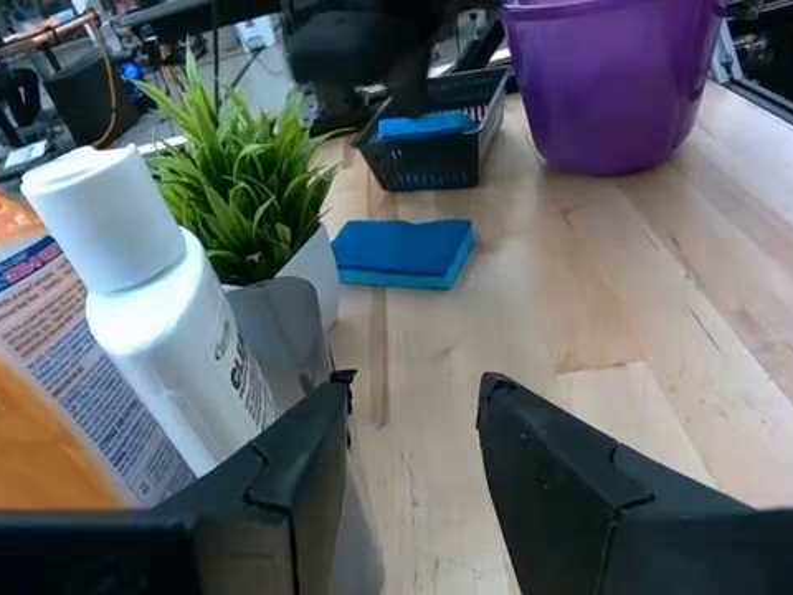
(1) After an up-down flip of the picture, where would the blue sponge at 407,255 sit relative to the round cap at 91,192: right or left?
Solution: Right.
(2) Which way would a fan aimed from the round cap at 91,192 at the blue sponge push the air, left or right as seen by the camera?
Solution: Right.
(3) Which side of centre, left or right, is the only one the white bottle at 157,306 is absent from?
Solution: Right.
